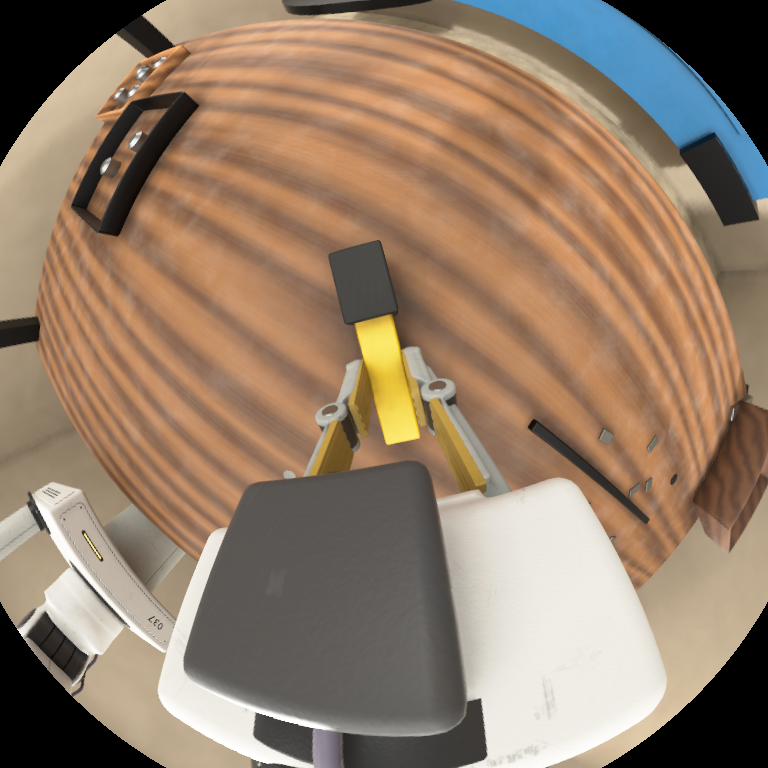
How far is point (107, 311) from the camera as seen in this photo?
0.216 m

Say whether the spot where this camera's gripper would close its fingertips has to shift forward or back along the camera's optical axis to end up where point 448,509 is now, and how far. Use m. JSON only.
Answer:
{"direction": "back", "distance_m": 0.122}

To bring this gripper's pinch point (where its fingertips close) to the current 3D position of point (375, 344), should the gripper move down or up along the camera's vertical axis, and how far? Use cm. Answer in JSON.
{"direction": "up", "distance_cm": 2.4}

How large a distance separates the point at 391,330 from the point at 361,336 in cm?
2.1

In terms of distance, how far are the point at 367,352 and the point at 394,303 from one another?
3.8 cm

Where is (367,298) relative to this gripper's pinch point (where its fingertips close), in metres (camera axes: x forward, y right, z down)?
(-0.011, -0.012, -0.052)

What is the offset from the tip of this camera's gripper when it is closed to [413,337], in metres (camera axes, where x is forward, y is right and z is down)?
(0.033, 0.021, -0.035)

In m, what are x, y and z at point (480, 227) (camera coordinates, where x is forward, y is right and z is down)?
(0.183, 0.080, -0.129)

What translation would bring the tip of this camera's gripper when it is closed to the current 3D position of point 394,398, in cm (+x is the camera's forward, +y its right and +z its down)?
(1.1, 0.5, 1.2)

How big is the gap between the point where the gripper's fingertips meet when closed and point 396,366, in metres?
0.013

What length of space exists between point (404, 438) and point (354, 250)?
134 millimetres

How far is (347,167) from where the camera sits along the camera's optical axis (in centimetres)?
17.7

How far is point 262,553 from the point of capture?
1.03 inches

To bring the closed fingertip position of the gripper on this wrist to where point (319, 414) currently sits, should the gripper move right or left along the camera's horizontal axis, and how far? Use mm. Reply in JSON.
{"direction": "left", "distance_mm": 34}

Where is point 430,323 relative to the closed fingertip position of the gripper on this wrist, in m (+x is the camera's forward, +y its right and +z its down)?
(0.030, 0.034, -0.045)

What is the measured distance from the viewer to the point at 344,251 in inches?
6.13

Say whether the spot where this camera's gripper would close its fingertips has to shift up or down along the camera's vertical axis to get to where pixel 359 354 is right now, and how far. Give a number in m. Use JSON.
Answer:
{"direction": "up", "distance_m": 0.022}

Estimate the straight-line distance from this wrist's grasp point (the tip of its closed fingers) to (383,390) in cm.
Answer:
1.2

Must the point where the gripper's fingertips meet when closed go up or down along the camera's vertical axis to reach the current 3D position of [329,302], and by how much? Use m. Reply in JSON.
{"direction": "up", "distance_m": 0.063}

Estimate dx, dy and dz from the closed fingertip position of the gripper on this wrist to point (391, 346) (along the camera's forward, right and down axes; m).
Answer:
(0.004, 0.003, -0.023)
